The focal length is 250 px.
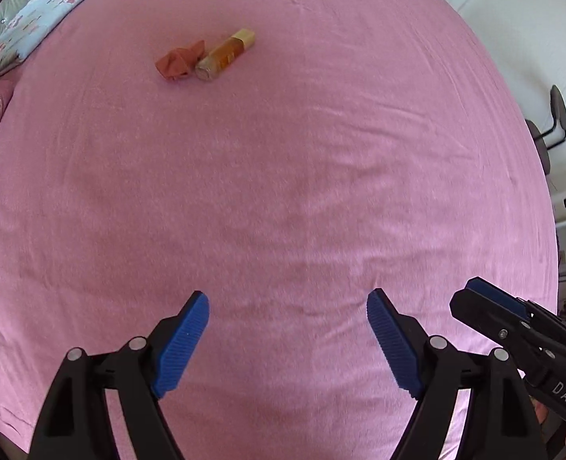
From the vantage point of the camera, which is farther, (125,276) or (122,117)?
(122,117)

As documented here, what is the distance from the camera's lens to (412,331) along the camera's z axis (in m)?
0.079

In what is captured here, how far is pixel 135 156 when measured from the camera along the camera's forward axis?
270 millimetres

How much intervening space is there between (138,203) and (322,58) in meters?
0.368

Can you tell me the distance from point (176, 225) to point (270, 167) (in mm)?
132

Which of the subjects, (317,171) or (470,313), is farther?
(317,171)

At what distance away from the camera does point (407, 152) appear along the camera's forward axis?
332 mm

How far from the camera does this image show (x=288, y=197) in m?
0.290

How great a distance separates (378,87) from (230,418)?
542 mm

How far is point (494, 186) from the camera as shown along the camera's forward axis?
367 mm

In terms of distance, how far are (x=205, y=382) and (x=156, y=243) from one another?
17.2cm

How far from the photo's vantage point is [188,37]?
0.315m

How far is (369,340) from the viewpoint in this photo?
270 mm

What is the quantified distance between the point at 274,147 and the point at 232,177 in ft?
0.218

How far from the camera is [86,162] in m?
0.256

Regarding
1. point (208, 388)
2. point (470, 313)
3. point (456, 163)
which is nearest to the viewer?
point (470, 313)

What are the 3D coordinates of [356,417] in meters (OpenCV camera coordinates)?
(0.096, 0.250, 0.245)

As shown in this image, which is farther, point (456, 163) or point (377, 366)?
point (456, 163)

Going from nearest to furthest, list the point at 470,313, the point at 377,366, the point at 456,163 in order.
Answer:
the point at 470,313 → the point at 377,366 → the point at 456,163

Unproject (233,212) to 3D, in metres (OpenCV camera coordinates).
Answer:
(-0.057, -0.020, 0.278)

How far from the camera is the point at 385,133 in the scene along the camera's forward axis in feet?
1.088

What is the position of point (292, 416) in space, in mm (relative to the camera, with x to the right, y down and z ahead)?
(10, 229, 238)

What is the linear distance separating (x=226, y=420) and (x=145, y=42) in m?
0.615
